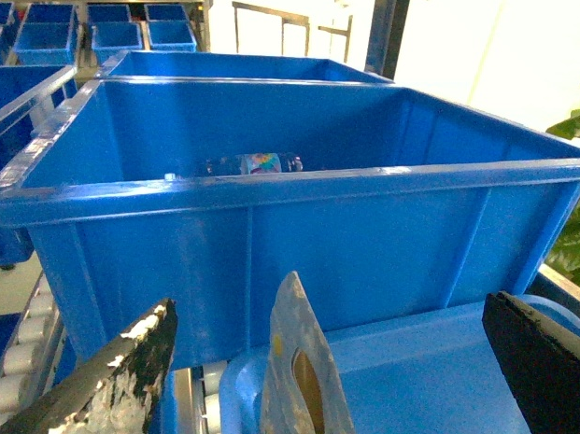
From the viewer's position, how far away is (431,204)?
28.9 cm

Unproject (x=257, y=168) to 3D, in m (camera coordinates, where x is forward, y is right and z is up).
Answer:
(0.559, -0.047, 0.072)

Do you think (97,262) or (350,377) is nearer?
(97,262)

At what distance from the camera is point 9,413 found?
0.996ft

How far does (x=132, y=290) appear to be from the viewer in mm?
248

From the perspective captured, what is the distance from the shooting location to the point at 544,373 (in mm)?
78

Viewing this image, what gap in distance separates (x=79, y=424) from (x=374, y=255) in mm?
258

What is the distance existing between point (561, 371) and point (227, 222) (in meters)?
0.193

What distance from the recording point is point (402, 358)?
339 mm

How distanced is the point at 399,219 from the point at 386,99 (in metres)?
0.401

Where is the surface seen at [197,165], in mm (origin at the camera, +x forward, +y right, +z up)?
(579, -139, 78)

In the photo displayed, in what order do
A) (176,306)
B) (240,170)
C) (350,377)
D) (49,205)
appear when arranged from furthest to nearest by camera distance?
(240,170) > (350,377) > (176,306) > (49,205)

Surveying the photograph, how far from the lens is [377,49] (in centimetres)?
77.0

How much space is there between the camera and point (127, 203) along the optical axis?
212mm

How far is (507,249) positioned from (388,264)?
0.134 metres

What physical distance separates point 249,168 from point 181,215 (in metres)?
0.337

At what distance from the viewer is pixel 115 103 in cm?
50.5

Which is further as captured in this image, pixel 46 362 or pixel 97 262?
pixel 46 362

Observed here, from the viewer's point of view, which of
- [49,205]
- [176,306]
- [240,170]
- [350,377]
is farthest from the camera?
[240,170]

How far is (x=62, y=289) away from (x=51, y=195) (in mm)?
66

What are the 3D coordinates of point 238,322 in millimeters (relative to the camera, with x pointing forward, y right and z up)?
(291, -39, -82)

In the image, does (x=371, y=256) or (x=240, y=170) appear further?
(x=240, y=170)

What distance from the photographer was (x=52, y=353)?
37.8cm
